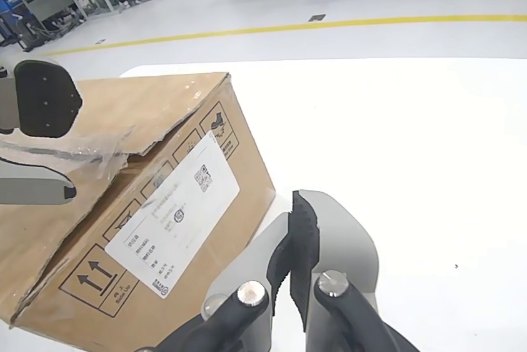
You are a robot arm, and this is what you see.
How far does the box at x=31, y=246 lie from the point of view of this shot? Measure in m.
Depth: 0.18 m.
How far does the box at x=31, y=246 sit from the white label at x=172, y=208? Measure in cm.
roughly 9 cm
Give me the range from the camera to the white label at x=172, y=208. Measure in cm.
It's roughly 23 cm from the lens.
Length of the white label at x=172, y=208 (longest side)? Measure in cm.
It's 12 cm long.
